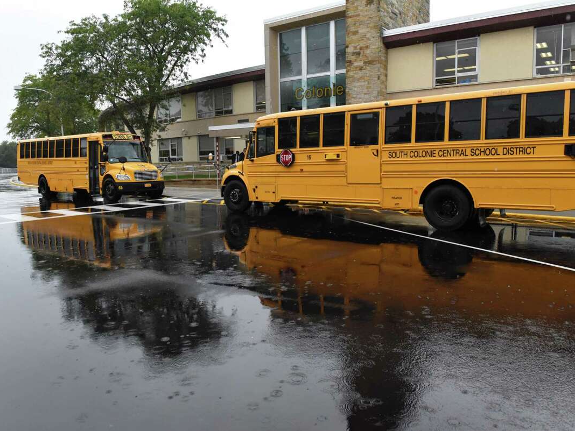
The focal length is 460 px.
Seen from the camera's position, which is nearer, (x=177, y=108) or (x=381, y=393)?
(x=381, y=393)

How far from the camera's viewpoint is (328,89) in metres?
26.4

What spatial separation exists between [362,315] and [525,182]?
21.2ft

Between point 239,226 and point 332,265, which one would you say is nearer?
point 332,265

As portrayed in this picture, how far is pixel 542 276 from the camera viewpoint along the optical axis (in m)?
6.59

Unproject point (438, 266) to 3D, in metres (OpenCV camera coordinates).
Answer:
(2.36, 0.80, 7.28)

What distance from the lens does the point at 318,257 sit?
8.04m

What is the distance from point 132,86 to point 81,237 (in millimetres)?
22848

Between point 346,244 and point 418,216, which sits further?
point 418,216

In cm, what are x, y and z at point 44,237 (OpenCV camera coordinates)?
(-547, 49, 1048)

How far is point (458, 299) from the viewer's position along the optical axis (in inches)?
221

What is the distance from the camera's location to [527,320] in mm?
4854

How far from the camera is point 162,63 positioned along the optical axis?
32.1m

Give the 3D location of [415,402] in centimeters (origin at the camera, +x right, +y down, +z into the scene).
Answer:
(90, 131, 326)

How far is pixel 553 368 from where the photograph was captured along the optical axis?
12.3ft

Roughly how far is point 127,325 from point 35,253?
192 inches

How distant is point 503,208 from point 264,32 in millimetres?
21604

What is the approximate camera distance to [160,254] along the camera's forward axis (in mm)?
8490

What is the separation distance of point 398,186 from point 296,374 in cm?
824

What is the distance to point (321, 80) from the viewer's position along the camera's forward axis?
1054 inches

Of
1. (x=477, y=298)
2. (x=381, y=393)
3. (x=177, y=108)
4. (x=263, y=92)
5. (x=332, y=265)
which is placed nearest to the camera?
(x=381, y=393)

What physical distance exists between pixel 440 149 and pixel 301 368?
8.06m

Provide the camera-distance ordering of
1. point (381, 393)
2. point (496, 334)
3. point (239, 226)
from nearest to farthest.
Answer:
point (381, 393) → point (496, 334) → point (239, 226)
